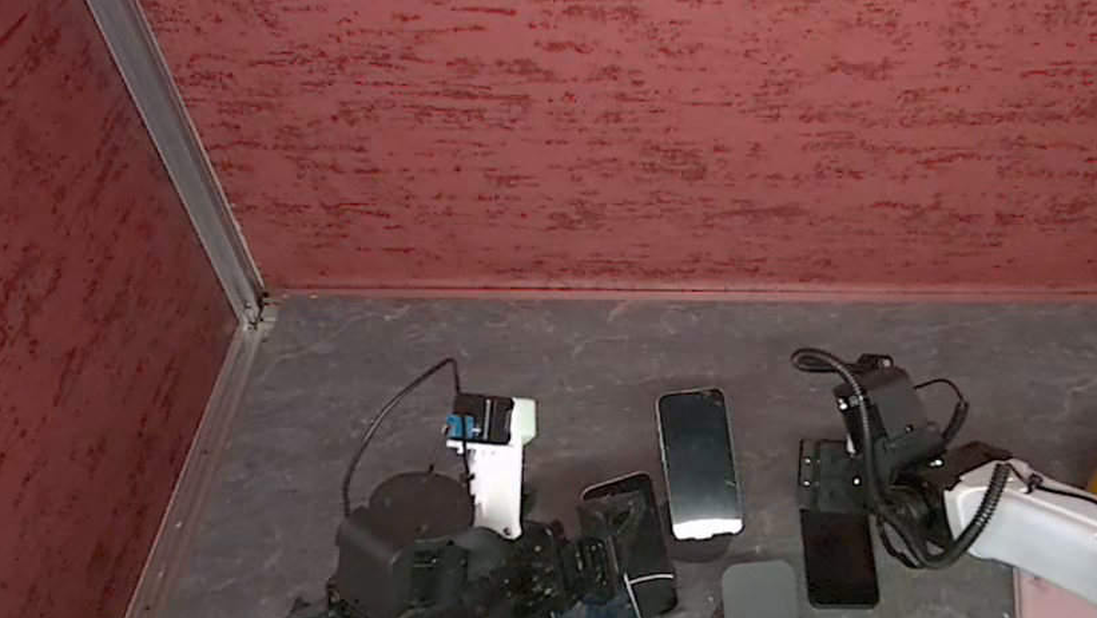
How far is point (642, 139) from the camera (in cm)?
108.0
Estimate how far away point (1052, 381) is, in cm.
116.0
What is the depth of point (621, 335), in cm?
120.2
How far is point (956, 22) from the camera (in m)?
0.969
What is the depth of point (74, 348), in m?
0.912
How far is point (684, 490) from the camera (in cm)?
95.2
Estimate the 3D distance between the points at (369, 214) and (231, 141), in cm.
16.7
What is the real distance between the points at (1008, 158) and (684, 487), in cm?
54.0
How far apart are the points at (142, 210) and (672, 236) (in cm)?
58.6
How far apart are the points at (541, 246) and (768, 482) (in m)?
0.414
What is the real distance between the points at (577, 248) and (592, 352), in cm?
13.4
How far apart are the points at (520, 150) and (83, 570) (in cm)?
61.5
